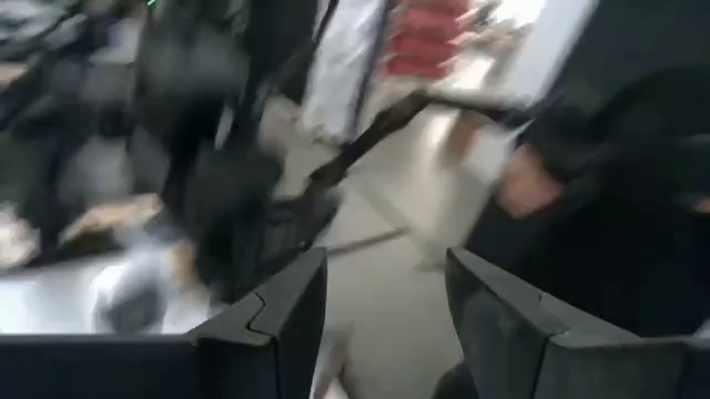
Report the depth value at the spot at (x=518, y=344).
6.7 centimetres or so.

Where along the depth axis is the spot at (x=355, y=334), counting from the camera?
It's 175.2 centimetres away.

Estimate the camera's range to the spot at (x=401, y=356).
171.5 centimetres or so.

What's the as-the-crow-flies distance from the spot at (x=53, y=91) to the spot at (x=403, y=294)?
That's roughly 189.9 centimetres.

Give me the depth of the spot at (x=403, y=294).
Approximately 205.9 centimetres.

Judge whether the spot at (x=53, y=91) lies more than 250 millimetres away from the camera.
Yes

